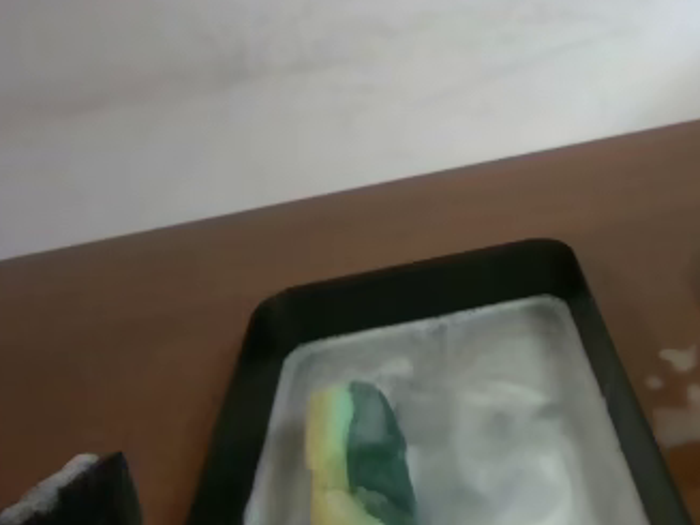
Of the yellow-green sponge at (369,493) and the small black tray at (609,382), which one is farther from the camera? small black tray
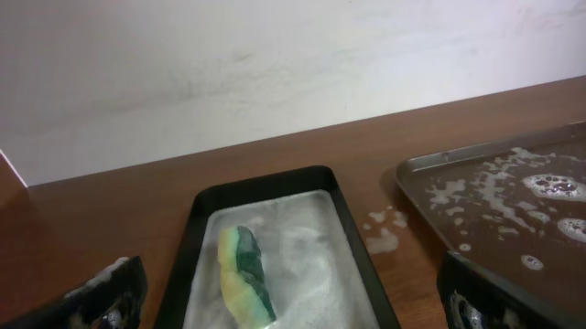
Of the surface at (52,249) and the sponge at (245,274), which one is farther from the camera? surface at (52,249)
